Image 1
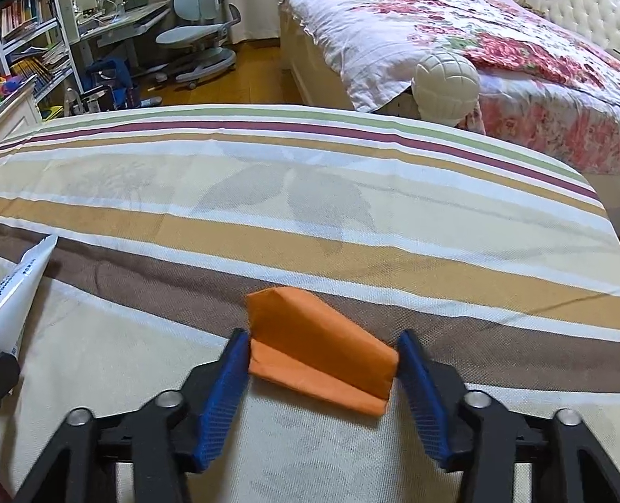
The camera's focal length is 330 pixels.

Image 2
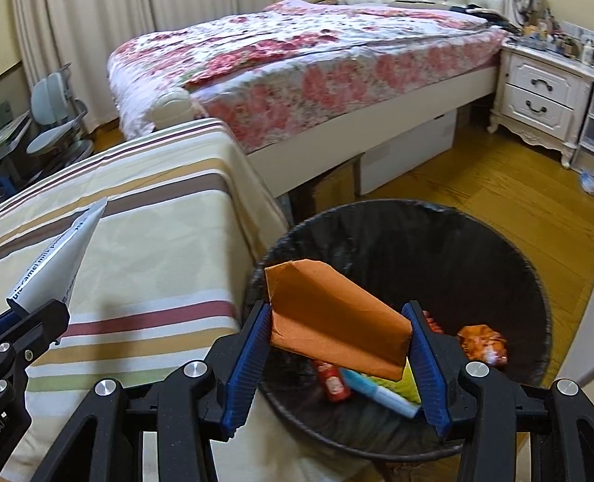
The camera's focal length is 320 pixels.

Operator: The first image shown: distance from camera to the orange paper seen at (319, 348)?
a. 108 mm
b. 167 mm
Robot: a. 108 mm
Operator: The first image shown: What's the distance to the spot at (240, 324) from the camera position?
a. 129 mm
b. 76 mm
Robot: a. 129 mm
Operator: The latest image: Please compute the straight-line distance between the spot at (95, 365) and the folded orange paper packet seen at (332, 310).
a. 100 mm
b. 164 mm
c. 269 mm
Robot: b. 164 mm
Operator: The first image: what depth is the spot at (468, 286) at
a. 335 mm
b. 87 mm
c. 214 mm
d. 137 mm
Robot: d. 137 mm
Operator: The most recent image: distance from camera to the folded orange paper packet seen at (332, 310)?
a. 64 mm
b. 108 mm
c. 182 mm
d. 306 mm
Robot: b. 108 mm
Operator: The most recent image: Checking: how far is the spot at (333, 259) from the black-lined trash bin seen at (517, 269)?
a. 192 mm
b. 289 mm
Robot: a. 192 mm
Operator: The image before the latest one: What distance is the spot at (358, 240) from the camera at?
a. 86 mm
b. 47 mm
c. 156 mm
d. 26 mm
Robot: c. 156 mm
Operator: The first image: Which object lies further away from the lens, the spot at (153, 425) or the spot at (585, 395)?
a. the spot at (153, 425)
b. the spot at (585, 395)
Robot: b. the spot at (585, 395)
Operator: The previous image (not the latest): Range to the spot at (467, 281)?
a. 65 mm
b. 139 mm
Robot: b. 139 mm
